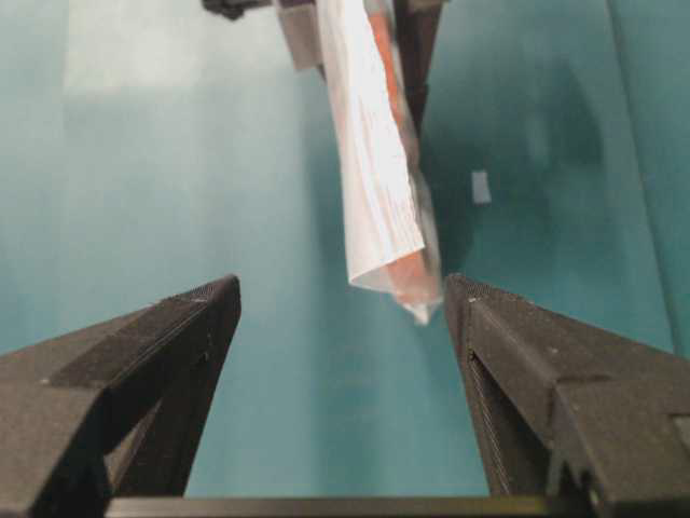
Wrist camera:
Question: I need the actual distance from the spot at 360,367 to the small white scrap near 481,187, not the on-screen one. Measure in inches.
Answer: That's roughly 4.7 in.

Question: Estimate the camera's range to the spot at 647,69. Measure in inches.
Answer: Looks like 15.4 in.

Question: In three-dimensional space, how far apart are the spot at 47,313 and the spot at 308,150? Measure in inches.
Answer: roughly 7.2 in

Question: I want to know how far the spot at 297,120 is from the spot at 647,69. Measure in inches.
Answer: I'd say 7.9 in.

